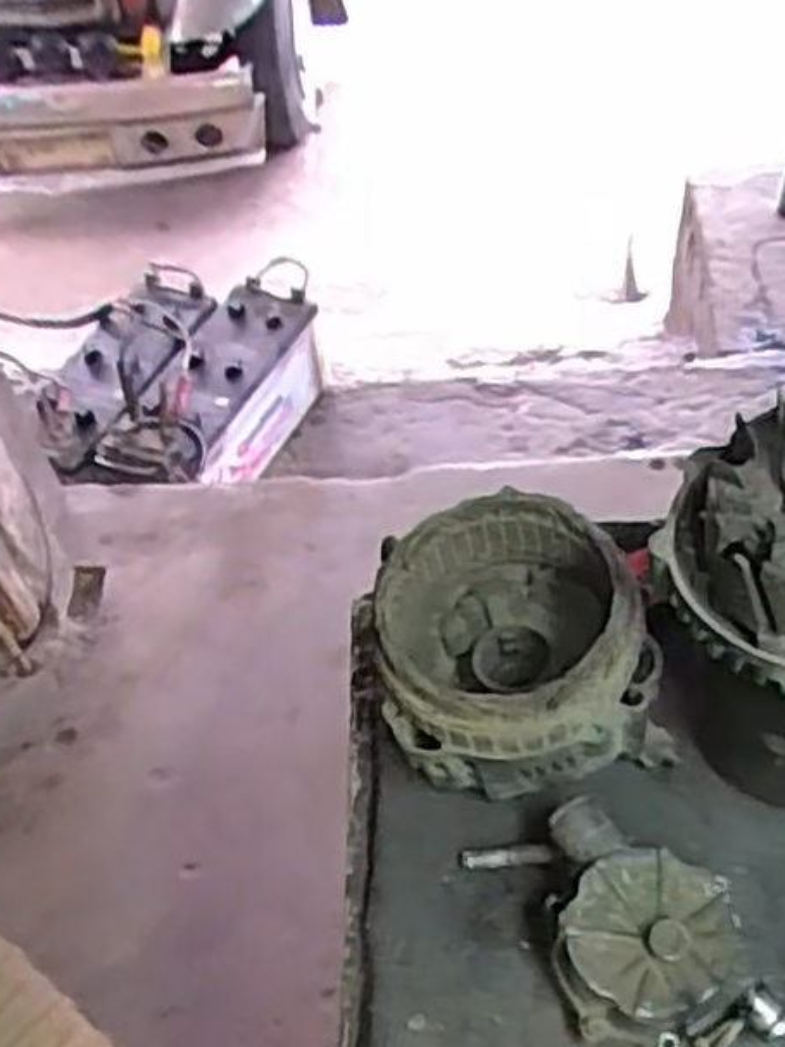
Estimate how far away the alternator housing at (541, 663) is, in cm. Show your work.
Opposite edges: (516, 489), (516, 798)
Actual size ~ 16.0 cm
Apparent size = 798 - 489 = 309 px
Focal length ~ 1140 px
Distance = focal length * actual size / apparent size = 1140 * 16.0 / 309 = 59.0 cm
